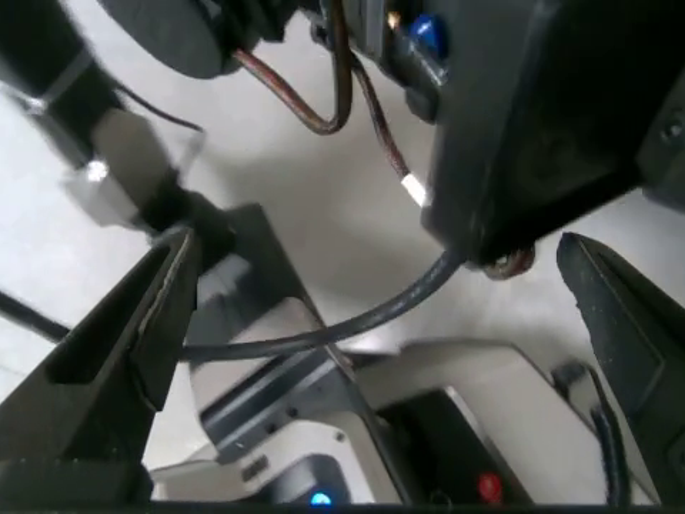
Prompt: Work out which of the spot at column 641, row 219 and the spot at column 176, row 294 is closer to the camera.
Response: spot at column 176, row 294

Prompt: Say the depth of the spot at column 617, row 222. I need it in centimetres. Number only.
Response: 80.8

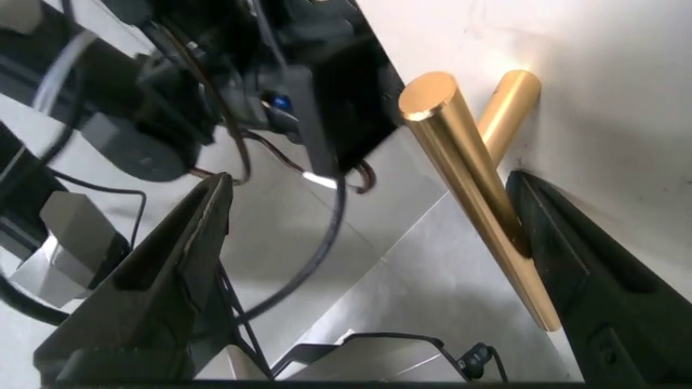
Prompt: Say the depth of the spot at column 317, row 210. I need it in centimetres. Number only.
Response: 75.3

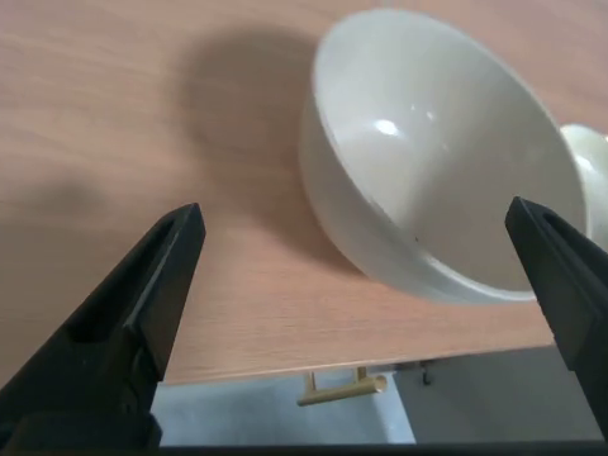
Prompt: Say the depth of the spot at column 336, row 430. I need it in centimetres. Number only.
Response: 91.3

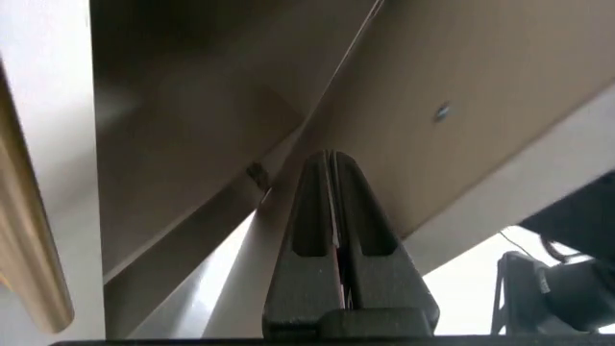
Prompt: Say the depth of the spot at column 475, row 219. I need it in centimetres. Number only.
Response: 10.3

